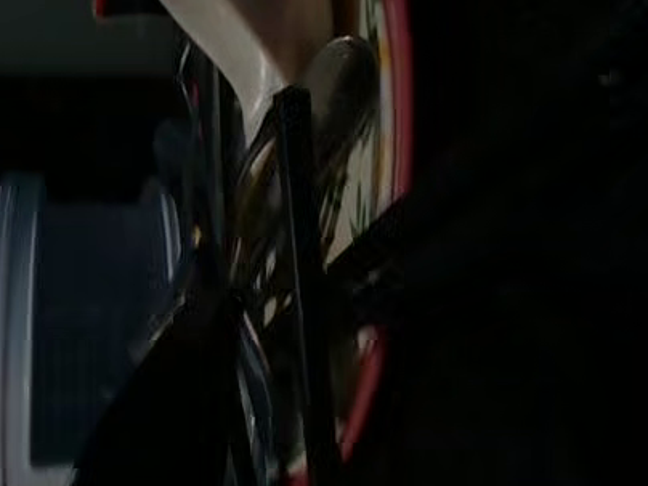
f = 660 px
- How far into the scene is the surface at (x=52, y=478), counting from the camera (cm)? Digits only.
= 38.6
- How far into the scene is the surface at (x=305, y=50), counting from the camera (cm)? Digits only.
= 19.0
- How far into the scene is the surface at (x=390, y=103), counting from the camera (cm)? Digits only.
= 15.1
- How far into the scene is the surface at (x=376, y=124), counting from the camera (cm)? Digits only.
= 15.8
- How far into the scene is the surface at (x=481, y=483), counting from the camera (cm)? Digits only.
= 6.7
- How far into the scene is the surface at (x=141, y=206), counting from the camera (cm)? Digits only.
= 49.1
